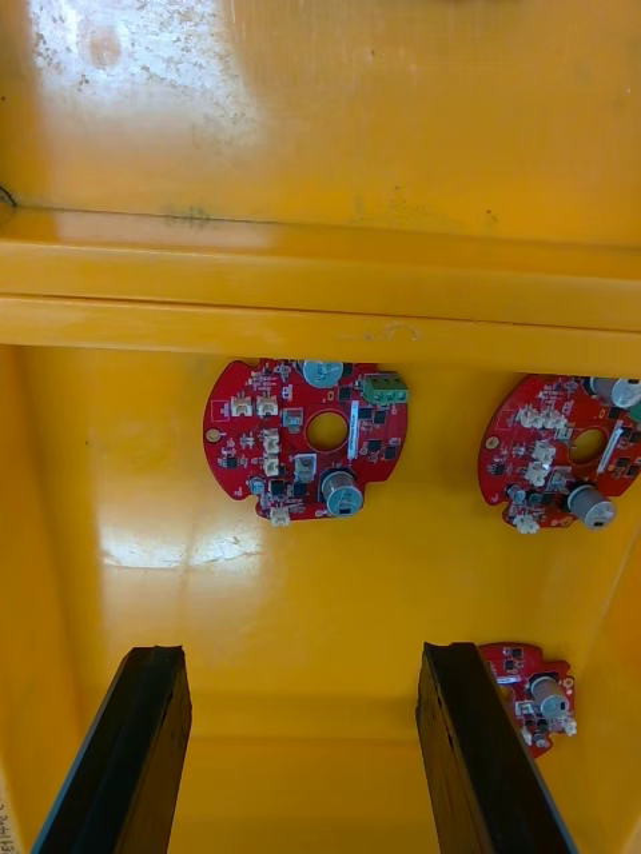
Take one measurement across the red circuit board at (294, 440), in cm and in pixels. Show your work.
Actual size ≈ 9.0 cm
Edges: (204, 436), (403, 445)
Size in the image = sqrt((403 - 204)^2 + (445 - 436)^2) = 199 px
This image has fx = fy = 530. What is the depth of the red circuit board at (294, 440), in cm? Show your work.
Distance = focal length * actual size / size in the image = 530 * 9.0 / 199 = 24.0 cm
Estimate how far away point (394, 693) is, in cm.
31.4
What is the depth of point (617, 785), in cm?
28.6
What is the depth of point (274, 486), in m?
0.241
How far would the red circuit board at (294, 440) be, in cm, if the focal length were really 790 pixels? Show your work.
Distance = focal length * actual size / size in the image = 790 * 9.0 / 199 = 35.7 cm
